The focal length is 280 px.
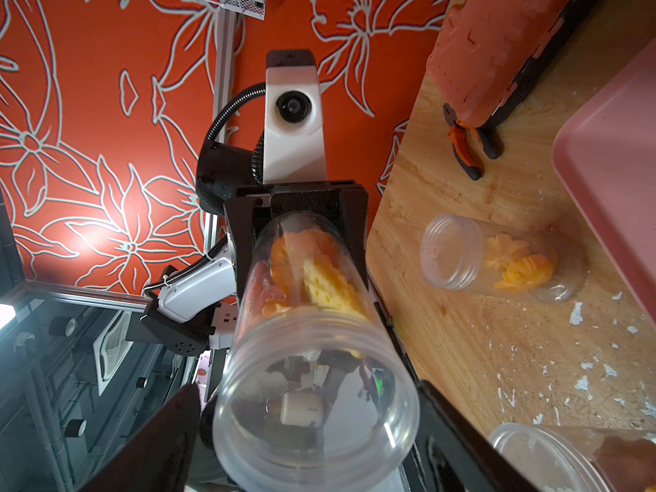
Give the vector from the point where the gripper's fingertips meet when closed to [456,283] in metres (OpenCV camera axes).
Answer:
(0.117, -0.018, 0.152)

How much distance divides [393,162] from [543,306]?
50.3 centimetres

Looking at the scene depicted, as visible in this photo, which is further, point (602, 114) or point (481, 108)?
point (481, 108)

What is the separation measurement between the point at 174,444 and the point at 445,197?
47.1 centimetres

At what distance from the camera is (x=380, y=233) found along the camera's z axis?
68.7cm

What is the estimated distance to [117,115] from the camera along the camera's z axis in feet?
1.89

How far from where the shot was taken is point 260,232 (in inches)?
7.37

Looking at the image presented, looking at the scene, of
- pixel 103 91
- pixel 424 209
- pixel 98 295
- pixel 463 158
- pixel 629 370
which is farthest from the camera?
pixel 98 295

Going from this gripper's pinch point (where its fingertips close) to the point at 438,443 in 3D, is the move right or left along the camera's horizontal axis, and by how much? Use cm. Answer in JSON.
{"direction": "right", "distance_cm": 3.8}

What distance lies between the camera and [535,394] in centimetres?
28.7

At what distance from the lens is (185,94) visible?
1.900 ft

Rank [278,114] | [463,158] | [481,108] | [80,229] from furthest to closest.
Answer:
1. [80,229]
2. [463,158]
3. [481,108]
4. [278,114]

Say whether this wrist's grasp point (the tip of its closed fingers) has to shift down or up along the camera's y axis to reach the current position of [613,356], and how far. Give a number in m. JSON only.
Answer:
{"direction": "down", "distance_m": 0.032}

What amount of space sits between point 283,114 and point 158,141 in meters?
0.60

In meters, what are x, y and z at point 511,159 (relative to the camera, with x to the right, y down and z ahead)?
(0.223, -0.099, 0.355)

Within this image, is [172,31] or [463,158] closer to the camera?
[463,158]

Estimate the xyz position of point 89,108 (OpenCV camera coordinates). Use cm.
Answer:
(-52.8, -28.4, 56.1)

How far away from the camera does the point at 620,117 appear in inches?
9.94

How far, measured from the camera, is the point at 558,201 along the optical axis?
29.5 centimetres

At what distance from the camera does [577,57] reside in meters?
0.30

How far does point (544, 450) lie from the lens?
0.16m

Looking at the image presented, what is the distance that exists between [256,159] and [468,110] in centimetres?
29.4

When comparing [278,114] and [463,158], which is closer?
[278,114]

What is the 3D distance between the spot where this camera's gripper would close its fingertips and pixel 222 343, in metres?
0.41

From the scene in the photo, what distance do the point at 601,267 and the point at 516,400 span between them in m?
0.14

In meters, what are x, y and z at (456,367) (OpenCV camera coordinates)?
(0.170, 0.151, 0.385)

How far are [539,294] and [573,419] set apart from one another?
0.324ft
